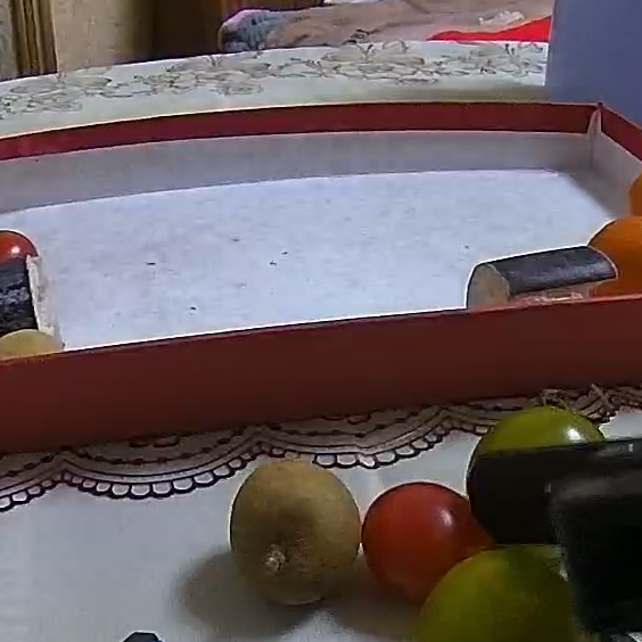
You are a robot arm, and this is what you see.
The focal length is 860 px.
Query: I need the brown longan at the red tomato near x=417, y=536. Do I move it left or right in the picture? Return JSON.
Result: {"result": "right"}
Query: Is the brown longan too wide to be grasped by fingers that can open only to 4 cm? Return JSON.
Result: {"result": false}
